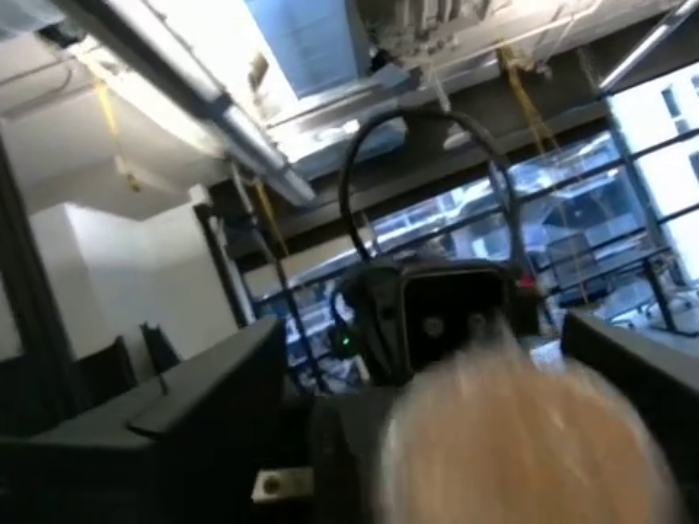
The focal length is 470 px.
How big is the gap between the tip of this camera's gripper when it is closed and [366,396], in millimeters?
59

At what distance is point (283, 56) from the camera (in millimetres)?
2442

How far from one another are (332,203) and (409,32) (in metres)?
2.101

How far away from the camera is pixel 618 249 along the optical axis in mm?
4391

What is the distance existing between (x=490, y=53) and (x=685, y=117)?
2.083 m

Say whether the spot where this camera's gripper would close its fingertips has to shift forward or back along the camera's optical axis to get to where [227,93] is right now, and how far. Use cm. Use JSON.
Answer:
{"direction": "forward", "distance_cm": 216.3}

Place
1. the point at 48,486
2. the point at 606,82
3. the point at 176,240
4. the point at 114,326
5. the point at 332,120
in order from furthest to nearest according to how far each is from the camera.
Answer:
the point at 176,240 > the point at 606,82 > the point at 114,326 > the point at 332,120 > the point at 48,486

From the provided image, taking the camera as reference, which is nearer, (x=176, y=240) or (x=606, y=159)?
(x=606, y=159)

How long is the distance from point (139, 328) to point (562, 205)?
409.5 cm

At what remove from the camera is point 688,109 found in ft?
14.328

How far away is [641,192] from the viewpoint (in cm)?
440.6

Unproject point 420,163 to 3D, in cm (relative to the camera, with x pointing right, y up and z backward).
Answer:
(70.0, 96.6, -461.4)

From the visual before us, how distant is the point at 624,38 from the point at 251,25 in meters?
4.203

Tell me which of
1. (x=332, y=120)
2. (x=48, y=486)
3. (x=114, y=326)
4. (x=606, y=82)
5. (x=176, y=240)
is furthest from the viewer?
(x=176, y=240)

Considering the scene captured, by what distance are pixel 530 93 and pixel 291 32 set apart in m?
3.277

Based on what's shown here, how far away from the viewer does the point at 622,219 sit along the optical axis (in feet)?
14.521

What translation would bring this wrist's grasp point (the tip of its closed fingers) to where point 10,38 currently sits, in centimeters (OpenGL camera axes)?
(-130.3, 86.9, -179.2)

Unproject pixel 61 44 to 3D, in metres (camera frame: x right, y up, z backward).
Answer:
(-1.494, 1.137, -2.580)

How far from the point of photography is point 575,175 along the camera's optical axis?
454.7 cm

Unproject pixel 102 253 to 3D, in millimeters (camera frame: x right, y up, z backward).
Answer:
(-2078, 69, -4188)

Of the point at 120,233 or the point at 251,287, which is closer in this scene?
the point at 120,233

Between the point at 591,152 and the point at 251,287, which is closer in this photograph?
the point at 591,152

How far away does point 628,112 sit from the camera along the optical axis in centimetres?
448.5

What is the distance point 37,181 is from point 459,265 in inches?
180.89

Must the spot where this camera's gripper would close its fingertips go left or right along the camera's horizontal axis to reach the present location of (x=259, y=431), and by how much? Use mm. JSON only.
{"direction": "left", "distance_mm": 37}

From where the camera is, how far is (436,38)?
3391 millimetres

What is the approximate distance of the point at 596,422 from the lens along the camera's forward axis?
0.061 meters
